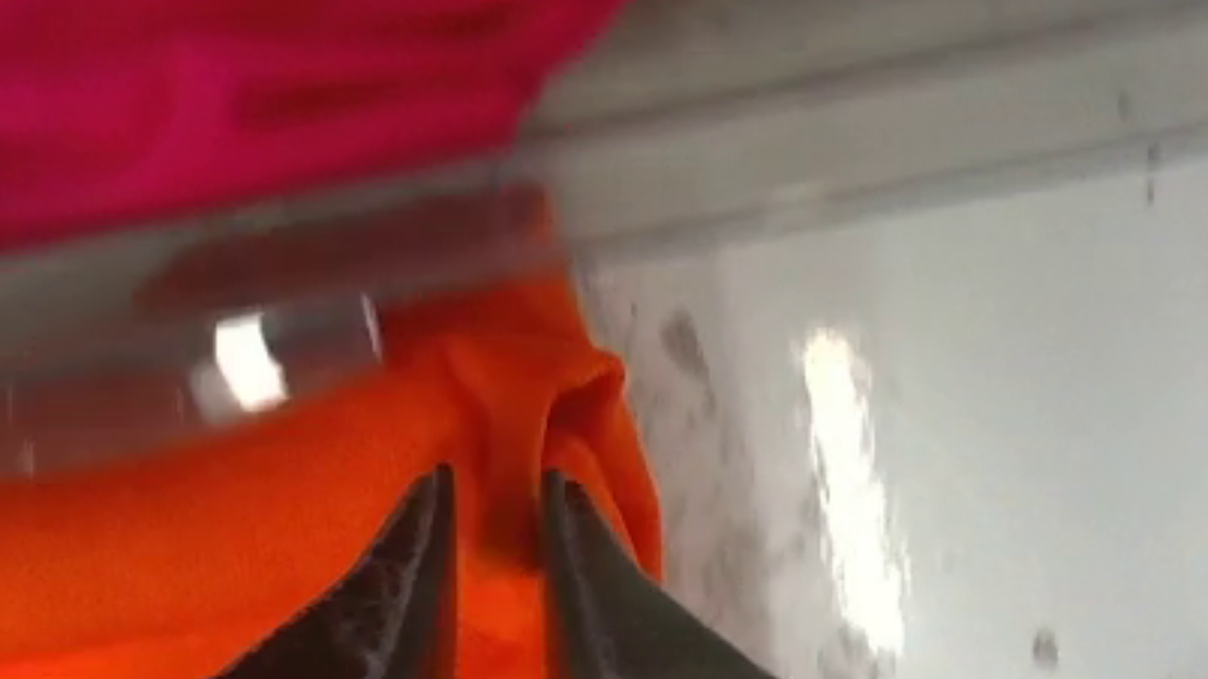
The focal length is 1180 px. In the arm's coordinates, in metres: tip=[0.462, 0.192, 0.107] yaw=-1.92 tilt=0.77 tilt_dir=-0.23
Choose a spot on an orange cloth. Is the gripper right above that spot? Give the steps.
Orange cloth: pixel (91, 593)
Spot straight below the gripper: (551, 401)
Error right in the image: about -0.064 m
Error up in the image: about -0.019 m
Image right, in the arm's axes = (cos(yaw), sin(yaw)) = (cos(-1.92), sin(-1.92)) = (-0.342, -0.940)
Image up, in the arm's axes = (-sin(yaw), cos(yaw)) = (0.940, -0.342)
Move = error right * image right + error up * image up = -0.064 * (-0.342, -0.940) + (-0.019) * (0.940, -0.342) = (0.004, 0.067) m
Goal = tip + move = (0.462, 0.192) + (0.004, 0.067) = (0.466, 0.259) m
Distance to move = sqrt(0.004^2 + 0.067^2) = 0.067 m
Lined up (within 0.02 m)? 0.067 >= 0.02, so no
